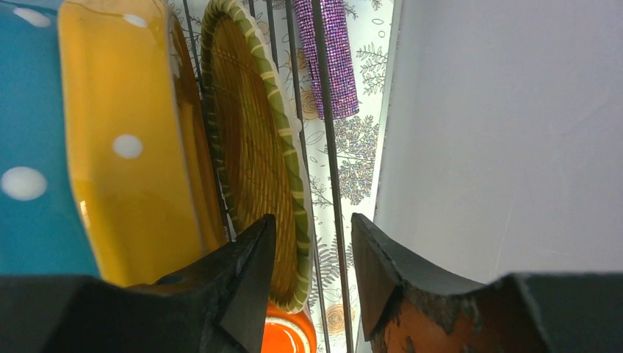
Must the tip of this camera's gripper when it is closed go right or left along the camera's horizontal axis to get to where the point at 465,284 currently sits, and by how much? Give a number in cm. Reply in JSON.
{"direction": "right", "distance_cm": 3.4}

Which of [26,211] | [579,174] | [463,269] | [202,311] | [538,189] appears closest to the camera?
[202,311]

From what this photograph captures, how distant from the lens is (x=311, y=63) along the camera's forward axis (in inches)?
10.09

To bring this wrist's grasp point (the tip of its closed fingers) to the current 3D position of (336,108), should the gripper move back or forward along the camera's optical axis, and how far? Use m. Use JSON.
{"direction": "forward", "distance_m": 0.109}

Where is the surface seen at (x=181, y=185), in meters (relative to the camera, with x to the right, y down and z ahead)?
(-0.038, 0.002, 0.091)

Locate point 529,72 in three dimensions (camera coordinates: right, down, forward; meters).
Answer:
(0.139, -0.070, 0.204)

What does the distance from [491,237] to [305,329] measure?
0.496 ft

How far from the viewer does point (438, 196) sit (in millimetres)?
288

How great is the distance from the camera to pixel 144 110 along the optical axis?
0.290 ft

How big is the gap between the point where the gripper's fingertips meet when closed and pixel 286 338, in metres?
0.111

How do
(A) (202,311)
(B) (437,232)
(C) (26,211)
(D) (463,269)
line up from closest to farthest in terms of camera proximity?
(A) (202,311) < (C) (26,211) < (D) (463,269) < (B) (437,232)

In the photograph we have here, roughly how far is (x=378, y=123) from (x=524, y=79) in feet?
0.425

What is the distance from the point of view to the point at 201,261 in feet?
0.292

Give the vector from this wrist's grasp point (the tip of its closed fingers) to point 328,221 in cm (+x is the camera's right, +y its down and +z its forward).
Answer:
(1.4, 2.4, 17.5)

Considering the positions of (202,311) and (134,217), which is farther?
(134,217)

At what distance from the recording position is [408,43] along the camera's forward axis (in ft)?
1.018

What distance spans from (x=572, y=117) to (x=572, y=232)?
0.066m

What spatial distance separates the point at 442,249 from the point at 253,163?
0.185 m

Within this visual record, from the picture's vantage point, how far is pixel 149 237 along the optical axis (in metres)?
0.087

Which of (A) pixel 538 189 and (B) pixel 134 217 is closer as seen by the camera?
(B) pixel 134 217

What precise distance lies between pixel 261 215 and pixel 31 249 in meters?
0.153

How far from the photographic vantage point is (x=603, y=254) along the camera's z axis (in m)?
0.167

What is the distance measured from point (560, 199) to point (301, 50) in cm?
21.7

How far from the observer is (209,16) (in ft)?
0.577

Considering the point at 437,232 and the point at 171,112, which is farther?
the point at 437,232

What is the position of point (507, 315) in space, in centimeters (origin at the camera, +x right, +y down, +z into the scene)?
(1.9, 1.4, 3.2)

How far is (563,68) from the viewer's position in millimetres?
184
